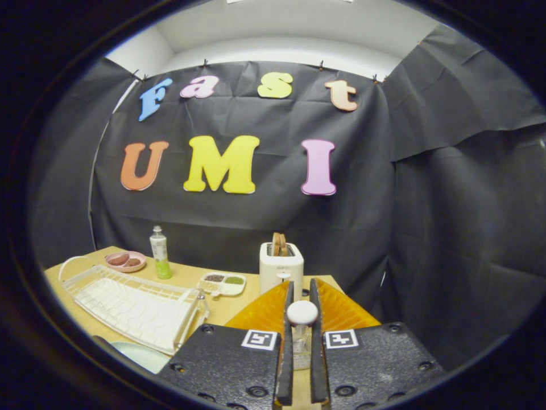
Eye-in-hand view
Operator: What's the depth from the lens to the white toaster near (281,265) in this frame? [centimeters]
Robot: 46.0 centimeters.
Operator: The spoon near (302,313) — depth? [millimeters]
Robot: 82 millimeters.
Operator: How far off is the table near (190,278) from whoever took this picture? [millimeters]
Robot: 596 millimeters.
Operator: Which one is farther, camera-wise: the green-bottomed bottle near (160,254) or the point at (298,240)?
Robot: The point at (298,240).
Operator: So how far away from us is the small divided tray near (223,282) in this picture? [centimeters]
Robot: 57.3 centimeters.
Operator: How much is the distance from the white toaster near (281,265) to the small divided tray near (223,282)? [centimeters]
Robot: 25.9 centimeters.
